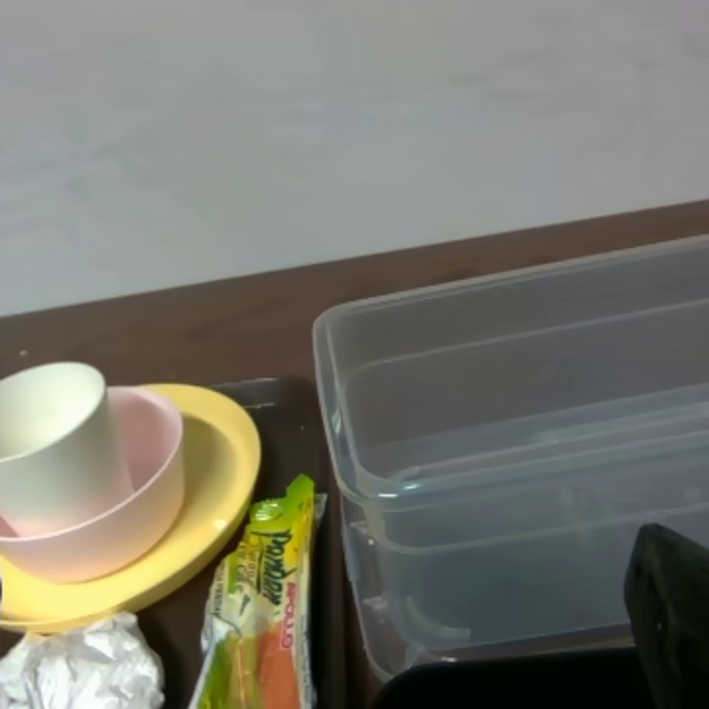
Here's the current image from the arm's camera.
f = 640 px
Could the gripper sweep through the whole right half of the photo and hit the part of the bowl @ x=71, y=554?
no
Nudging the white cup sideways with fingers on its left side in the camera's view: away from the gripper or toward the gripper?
toward the gripper
